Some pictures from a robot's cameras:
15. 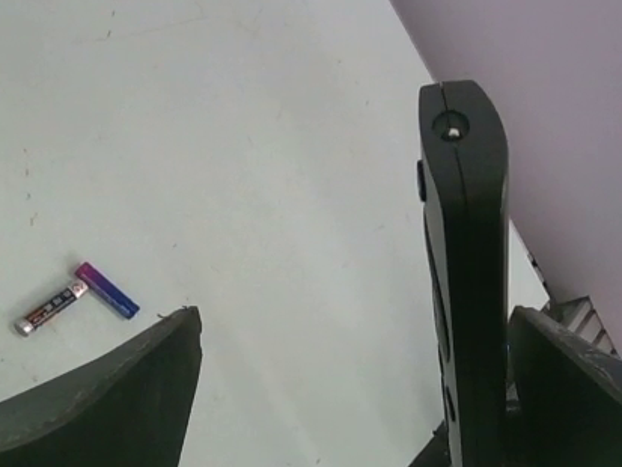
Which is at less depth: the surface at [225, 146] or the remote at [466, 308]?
The remote at [466, 308].
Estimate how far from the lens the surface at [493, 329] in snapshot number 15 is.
10.5 cm.
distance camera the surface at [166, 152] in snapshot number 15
42.8 cm.
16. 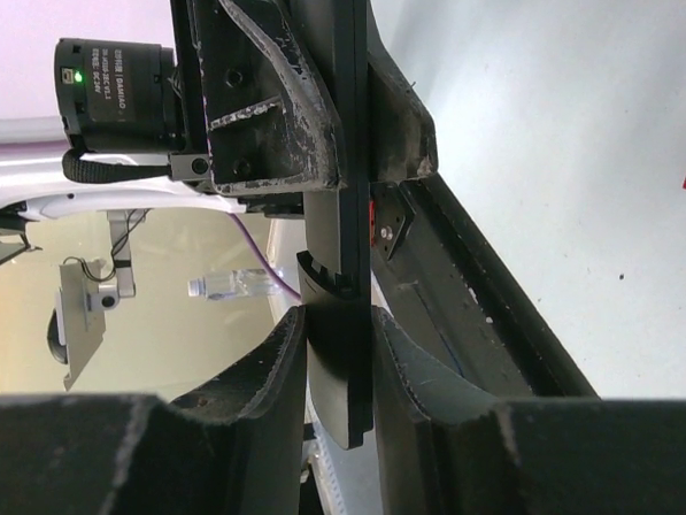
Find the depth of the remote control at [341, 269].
12.0 cm.
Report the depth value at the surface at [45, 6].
56.6 cm.
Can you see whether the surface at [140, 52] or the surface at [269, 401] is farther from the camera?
The surface at [140, 52].
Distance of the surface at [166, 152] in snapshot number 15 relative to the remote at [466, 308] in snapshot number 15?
35.7 cm.
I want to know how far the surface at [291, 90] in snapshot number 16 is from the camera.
10.2 cm.
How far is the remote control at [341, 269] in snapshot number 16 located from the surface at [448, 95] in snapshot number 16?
30.5 cm.
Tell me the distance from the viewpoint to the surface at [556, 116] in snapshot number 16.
27.6 cm.
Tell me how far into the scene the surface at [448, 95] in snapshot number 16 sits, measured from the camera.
37.6 cm.
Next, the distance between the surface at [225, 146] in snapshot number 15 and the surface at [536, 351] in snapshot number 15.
37.1 cm.
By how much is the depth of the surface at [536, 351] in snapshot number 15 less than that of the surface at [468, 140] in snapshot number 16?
23.7 cm.
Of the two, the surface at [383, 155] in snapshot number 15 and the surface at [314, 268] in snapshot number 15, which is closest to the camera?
The surface at [314, 268] in snapshot number 15.
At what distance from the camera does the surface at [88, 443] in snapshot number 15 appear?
8.2 cm.
